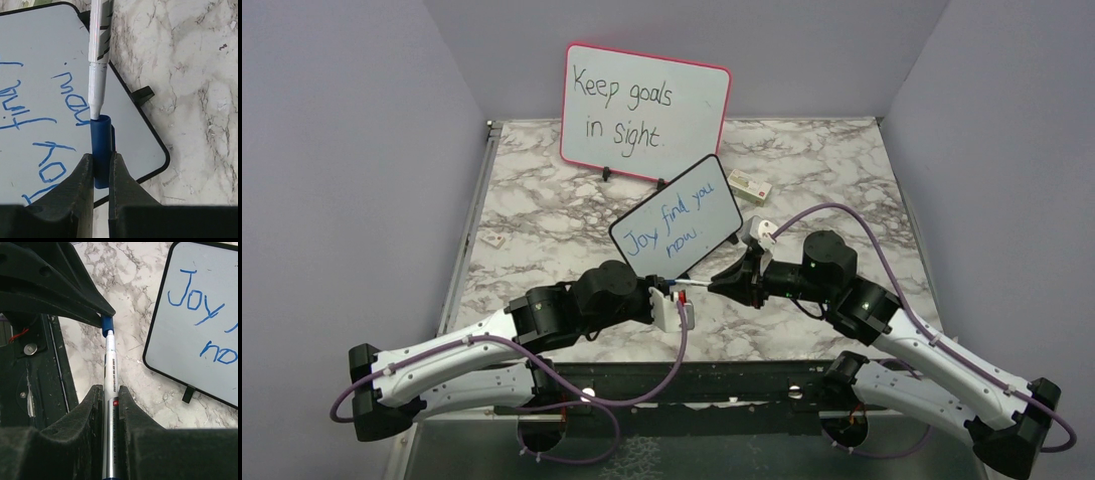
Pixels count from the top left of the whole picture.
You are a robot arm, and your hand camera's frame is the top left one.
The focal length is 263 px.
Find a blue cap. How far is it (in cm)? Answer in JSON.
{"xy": [101, 144], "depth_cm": 13.6}
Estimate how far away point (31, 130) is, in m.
0.30
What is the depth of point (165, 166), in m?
0.32
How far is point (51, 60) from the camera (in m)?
0.35
